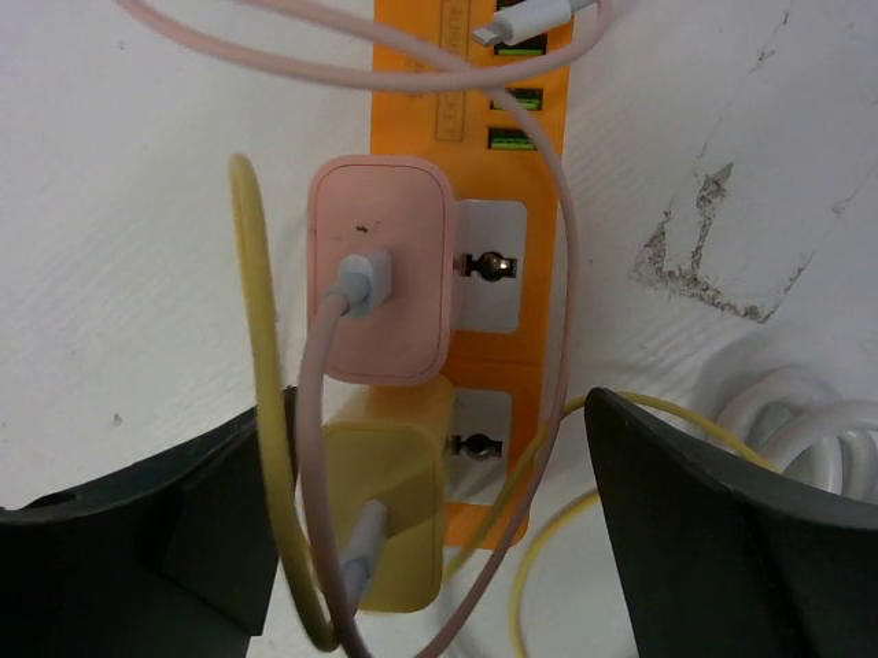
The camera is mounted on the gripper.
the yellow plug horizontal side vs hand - Left.
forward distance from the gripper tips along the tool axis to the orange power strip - 7 centimetres.
